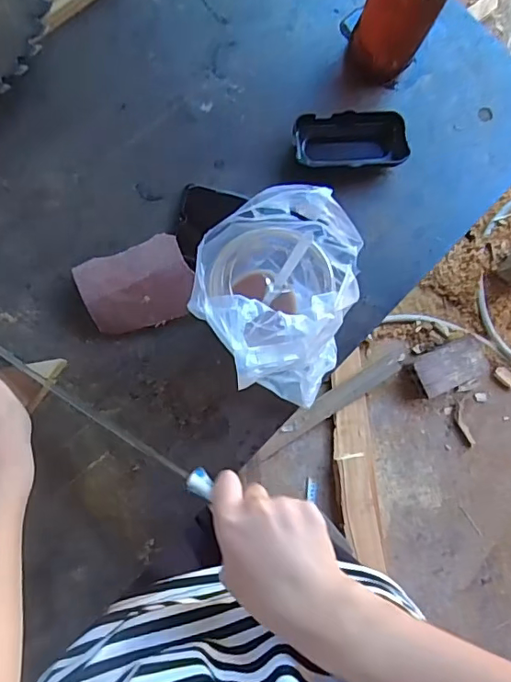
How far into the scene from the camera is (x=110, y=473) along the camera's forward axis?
0.460 m

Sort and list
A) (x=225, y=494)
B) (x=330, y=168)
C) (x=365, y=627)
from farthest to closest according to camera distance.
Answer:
(x=330, y=168) → (x=225, y=494) → (x=365, y=627)

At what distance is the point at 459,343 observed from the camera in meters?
1.217

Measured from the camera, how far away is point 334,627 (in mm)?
333

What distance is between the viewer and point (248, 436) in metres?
0.478

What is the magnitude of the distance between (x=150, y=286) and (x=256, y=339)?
0.143 m

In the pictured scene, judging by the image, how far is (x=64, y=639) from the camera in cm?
44.3

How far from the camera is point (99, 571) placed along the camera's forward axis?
451mm

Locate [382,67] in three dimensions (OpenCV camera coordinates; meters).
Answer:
(0.120, -0.257, 0.498)

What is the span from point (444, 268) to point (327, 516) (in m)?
0.644

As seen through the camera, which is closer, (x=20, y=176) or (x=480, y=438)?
(x=20, y=176)

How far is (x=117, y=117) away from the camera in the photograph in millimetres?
494

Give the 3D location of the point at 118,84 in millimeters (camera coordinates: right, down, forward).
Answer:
(-128, -240, 494)

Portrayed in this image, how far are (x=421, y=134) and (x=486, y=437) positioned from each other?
933 mm

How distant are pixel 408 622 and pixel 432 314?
1.018 metres

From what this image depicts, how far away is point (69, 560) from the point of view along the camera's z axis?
450 mm

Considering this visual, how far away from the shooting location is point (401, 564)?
1.211m

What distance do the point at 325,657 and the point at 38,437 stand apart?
285 millimetres

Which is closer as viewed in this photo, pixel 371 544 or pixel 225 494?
pixel 225 494

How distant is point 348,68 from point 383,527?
3.258ft

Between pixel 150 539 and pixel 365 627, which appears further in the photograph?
pixel 150 539

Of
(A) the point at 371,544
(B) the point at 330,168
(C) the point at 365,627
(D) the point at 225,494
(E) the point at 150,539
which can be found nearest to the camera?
(C) the point at 365,627

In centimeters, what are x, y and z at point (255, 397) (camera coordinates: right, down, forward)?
(0.0, 5.2, 48.3)
